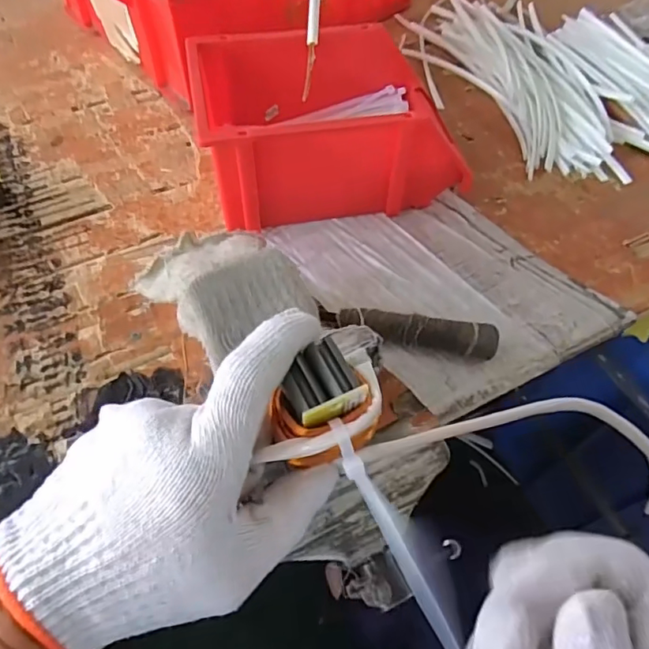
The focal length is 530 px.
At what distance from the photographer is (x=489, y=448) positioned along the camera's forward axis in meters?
1.249

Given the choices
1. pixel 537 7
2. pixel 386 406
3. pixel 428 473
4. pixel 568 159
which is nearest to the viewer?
pixel 428 473

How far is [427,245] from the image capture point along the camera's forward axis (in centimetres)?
52.0

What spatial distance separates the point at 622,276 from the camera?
1.672 feet

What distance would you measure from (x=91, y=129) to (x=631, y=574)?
635mm

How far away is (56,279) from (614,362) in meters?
0.726

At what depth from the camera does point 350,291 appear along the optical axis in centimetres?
48.1

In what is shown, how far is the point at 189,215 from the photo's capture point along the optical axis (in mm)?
530

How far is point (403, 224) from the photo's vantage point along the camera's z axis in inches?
21.11

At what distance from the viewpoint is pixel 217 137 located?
42.1cm

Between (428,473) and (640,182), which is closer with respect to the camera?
(428,473)

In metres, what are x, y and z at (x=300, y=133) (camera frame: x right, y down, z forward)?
(-0.020, -0.157, 0.435)

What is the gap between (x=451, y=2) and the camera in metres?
0.716

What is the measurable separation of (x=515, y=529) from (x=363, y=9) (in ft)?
3.452

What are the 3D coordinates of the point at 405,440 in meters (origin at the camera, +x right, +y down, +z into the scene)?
(0.042, 0.060, 0.275)

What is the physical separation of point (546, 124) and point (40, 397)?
1.929 ft

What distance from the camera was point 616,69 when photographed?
66.5 cm

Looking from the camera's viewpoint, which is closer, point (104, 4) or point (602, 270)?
point (602, 270)

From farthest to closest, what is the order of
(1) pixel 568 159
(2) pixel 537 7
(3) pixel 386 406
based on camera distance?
(2) pixel 537 7
(1) pixel 568 159
(3) pixel 386 406

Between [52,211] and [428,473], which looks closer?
[428,473]

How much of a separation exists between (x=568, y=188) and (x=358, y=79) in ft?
0.837

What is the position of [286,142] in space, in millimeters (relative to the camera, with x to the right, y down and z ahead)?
(-31, -150, 438)

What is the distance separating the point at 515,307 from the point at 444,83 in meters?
0.348
